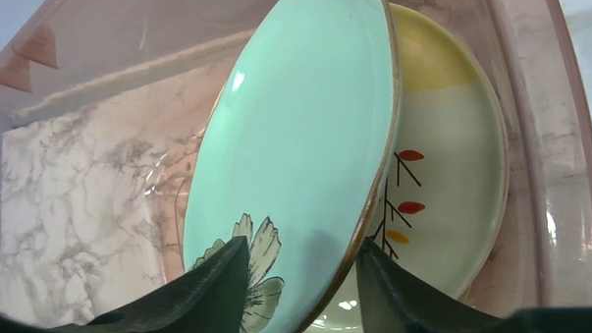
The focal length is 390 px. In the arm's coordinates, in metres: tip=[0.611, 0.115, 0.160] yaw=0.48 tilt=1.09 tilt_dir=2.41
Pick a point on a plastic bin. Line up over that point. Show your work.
Plastic bin: at (560, 154)
Spot straight below the gripper: (307, 246)
Error right in the picture ≈ 0.085 m
Error up in the picture ≈ 0.049 m
Picture right, in the arm's axes = (cos(yaw), sin(yaw)) = (cos(0.48), sin(0.48)) = (0.887, 0.462)
Picture up, in the arm's axes = (-sin(yaw), cos(yaw)) = (-0.462, 0.887)
Move = error right * picture right + error up * picture up = 0.085 * (0.887, 0.462) + 0.049 * (-0.462, 0.887) = (0.053, 0.083) m
New position = tip + move = (0.611, 0.115) + (0.053, 0.083) = (0.664, 0.198) m
Length of the move = sqrt(0.053^2 + 0.083^2) = 0.098 m
Already lined up (within 0.02 m)? 0.098 >= 0.02, so no
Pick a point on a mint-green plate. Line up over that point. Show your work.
Mint-green plate: at (295, 135)
Spot straight below the gripper: (307, 246)
Error right in the picture ≈ -0.020 m
Error up in the picture ≈ 0.053 m
Picture right, in the arm's axes = (cos(yaw), sin(yaw)) = (cos(0.48), sin(0.48)) = (0.887, 0.462)
Picture up, in the arm's axes = (-sin(yaw), cos(yaw)) = (-0.462, 0.887)
Move = error right * picture right + error up * picture up = -0.020 * (0.887, 0.462) + 0.053 * (-0.462, 0.887) = (-0.042, 0.038) m
New position = tip + move = (0.611, 0.115) + (-0.042, 0.038) = (0.569, 0.153) m
Length of the move = sqrt((-0.042)^2 + 0.038^2) = 0.057 m
Already lined up (within 0.02 m)? 0.057 >= 0.02, so no
